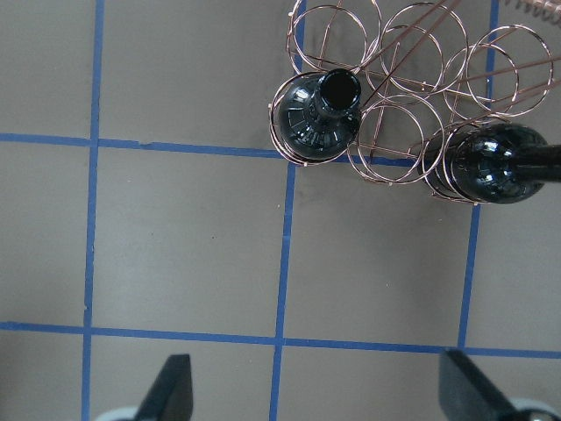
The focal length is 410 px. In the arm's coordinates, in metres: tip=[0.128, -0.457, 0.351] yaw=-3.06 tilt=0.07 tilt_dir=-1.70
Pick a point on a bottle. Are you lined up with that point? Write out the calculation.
Bottle: pixel (318, 109)
Spot straight below the gripper: (289, 248)
Offset right in the image: about 0.014 m
Offset up in the image: about 0.122 m
Image right, in the arm's axes = (cos(yaw), sin(yaw)) = (cos(-3.06), sin(-3.06)) = (-0.997, -0.082)
Image up, in the arm's axes = (-sin(yaw), cos(yaw)) = (0.082, -0.997)
Move = offset right * image right + offset up * image up = 0.014 * (-0.997, -0.082) + 0.122 * (0.082, -0.997) = (-0.004, -0.123) m
New position = tip + move = (0.128, -0.457) + (-0.004, -0.123) = (0.124, -0.580) m
Distance to move = sqrt((-0.004)^2 + (-0.123)^2) = 0.123 m
Lined up (within 0.02 m)? 0.123 >= 0.02, so no
